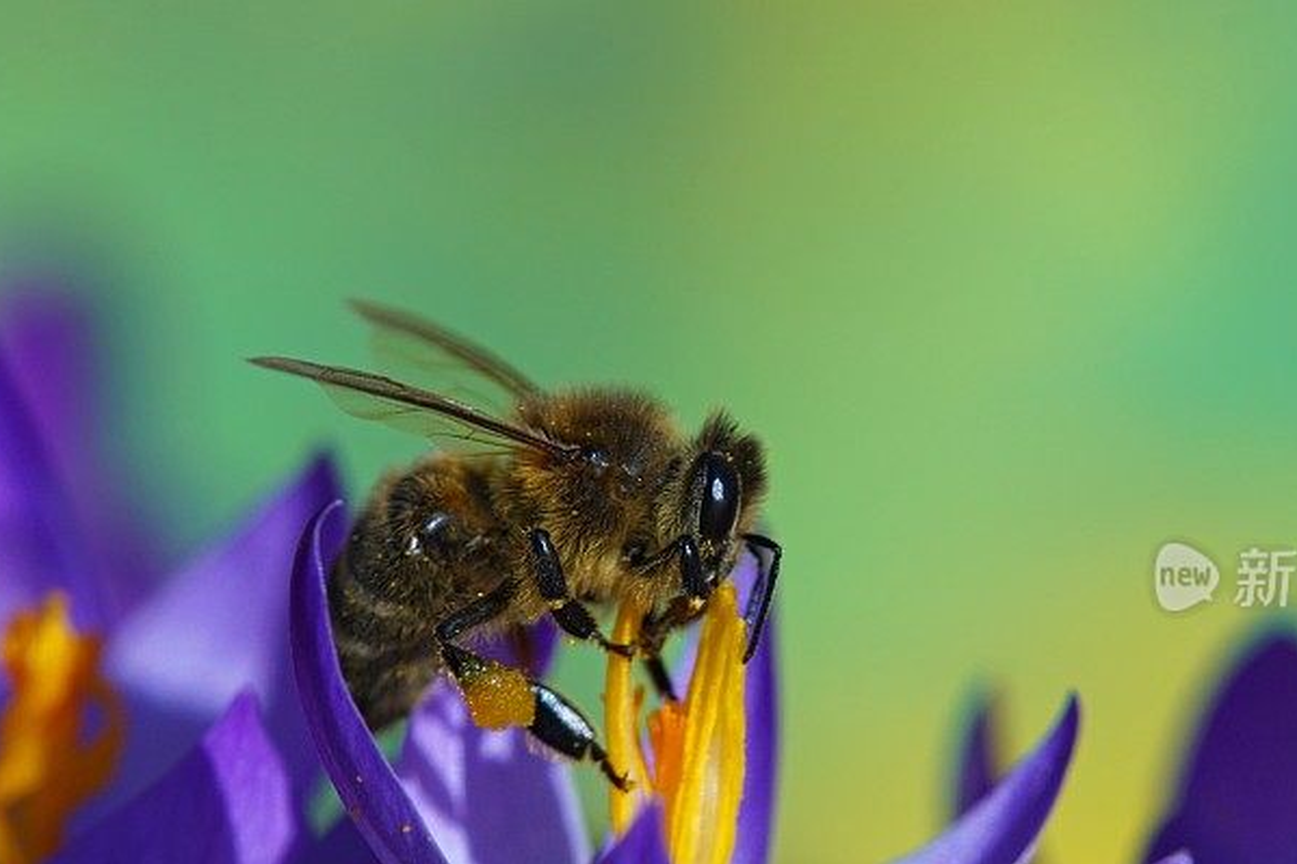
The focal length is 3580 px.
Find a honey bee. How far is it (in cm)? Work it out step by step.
Location: (529, 529)
Edge pixels: (351, 533), (767, 538)
Span in the image = √((767 − 351)² + (538 − 533)²) = 416 px
Physical span ≈ 1.2 cm
Depth = focal length × physical span ÷ span in the image = 3580 × 1.2 ÷ 416 = 10.3 cm
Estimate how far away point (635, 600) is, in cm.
10.8
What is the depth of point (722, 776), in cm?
10.2
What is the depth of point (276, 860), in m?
0.099
